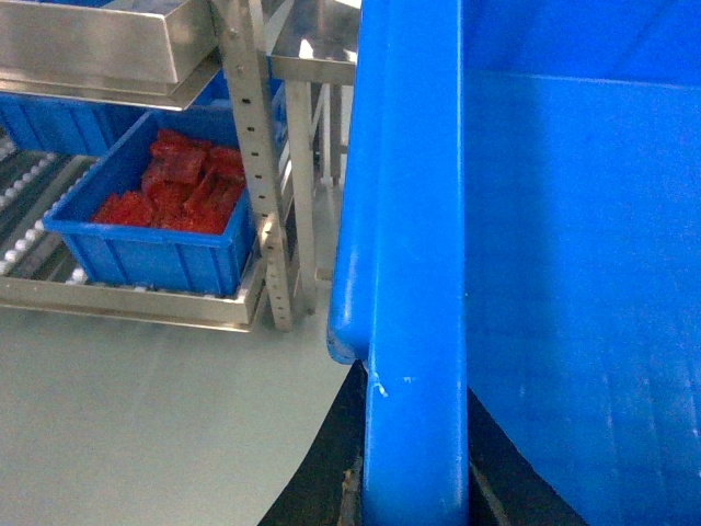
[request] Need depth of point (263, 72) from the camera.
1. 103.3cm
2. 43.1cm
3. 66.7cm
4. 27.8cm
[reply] 3
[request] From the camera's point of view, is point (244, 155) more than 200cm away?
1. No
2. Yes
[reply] 1
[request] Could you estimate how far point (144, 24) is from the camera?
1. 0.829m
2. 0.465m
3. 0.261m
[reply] 2
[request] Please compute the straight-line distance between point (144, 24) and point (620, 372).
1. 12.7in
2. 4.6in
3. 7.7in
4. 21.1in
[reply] 4
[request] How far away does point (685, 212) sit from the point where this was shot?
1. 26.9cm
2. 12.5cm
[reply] 1
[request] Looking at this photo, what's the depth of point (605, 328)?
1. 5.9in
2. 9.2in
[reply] 2
